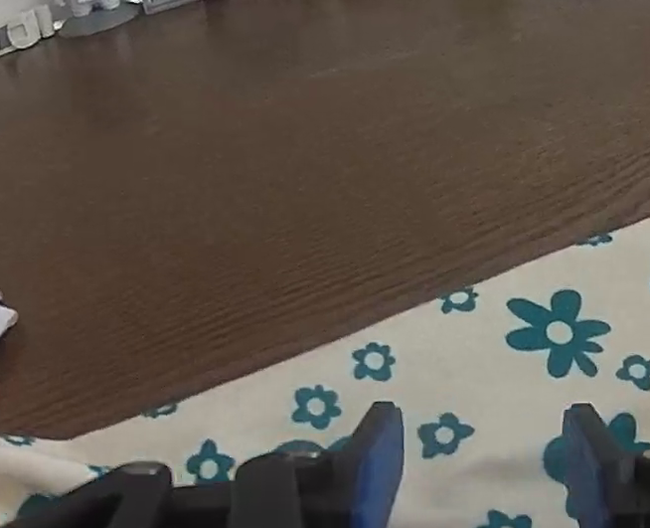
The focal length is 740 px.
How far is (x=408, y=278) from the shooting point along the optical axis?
10.69 inches

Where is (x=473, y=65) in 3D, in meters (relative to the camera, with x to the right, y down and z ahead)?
(0.086, -0.119, 0.426)

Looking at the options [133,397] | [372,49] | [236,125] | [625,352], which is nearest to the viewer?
[625,352]

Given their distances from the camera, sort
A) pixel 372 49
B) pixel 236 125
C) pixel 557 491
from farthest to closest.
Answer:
pixel 372 49
pixel 236 125
pixel 557 491

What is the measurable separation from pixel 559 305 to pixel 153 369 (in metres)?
0.14

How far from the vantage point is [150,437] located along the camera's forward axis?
205mm

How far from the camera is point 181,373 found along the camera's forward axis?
0.25 metres

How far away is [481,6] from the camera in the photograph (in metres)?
0.52

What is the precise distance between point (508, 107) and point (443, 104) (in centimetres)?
3.5

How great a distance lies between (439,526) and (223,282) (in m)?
0.15

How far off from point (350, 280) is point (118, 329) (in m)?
0.09

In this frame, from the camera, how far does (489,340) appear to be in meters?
0.21

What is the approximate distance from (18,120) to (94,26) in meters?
0.18

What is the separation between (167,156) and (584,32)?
0.28 metres

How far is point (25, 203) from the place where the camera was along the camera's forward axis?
38.0 centimetres

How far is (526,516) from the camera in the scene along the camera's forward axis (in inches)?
6.40

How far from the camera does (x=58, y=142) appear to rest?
43.9cm

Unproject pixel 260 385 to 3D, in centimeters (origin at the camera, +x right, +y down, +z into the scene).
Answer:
(-1.9, 3.5, 21.7)

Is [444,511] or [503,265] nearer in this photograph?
[444,511]

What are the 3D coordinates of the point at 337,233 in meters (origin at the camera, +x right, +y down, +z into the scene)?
(0.005, -0.012, 0.303)

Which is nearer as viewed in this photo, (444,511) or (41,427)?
(444,511)

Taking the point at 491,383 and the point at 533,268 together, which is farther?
the point at 533,268

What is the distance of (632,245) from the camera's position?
231 millimetres
